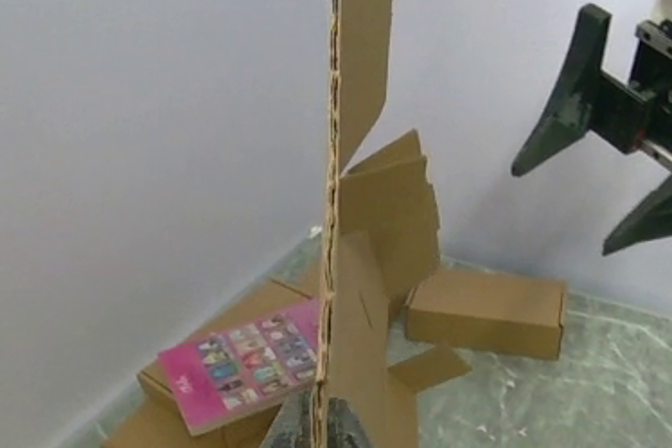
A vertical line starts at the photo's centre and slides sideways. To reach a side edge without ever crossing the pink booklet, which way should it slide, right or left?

right

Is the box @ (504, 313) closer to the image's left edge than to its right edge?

no

